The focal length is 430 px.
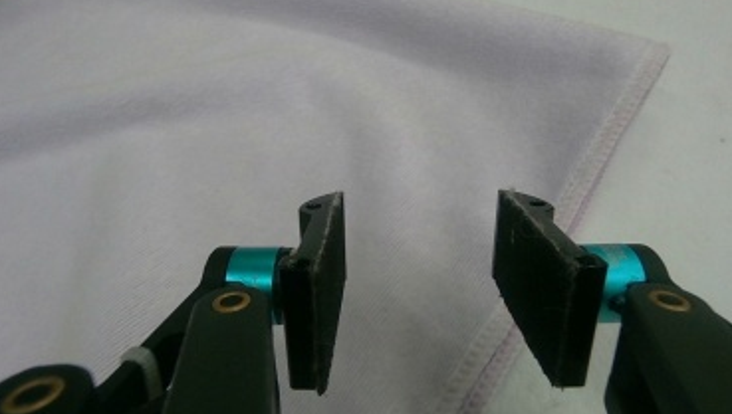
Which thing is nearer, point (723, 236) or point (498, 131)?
point (723, 236)

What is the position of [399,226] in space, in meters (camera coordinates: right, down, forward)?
(0.012, 0.007, 0.151)

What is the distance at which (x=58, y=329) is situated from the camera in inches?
5.83

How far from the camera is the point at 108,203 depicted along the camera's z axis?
0.578 feet

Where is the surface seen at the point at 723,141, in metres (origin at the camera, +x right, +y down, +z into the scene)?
(0.128, -0.024, 0.151)

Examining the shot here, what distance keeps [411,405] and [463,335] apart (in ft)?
0.08

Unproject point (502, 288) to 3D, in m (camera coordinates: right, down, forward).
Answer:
(0.031, 0.019, 0.097)

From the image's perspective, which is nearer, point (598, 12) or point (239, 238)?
point (239, 238)

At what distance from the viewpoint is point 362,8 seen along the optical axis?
22.4cm

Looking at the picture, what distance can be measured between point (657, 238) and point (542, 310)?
3.29 inches

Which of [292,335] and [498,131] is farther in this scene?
[498,131]

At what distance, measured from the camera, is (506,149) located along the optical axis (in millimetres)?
162

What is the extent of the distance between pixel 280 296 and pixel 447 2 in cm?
18.9

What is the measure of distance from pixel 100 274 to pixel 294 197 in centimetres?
7.5

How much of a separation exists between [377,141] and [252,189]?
2.07 inches

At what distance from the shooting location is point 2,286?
0.16 meters

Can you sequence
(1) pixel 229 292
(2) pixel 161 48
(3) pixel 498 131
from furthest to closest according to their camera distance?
(2) pixel 161 48
(3) pixel 498 131
(1) pixel 229 292

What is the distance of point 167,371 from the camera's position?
6.8 centimetres

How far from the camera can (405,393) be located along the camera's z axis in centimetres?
12.1

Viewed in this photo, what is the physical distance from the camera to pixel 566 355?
0.237 ft

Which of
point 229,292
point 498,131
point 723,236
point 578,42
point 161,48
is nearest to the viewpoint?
point 229,292

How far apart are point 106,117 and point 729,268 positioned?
9.96 inches

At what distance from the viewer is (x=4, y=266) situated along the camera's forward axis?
0.17 metres
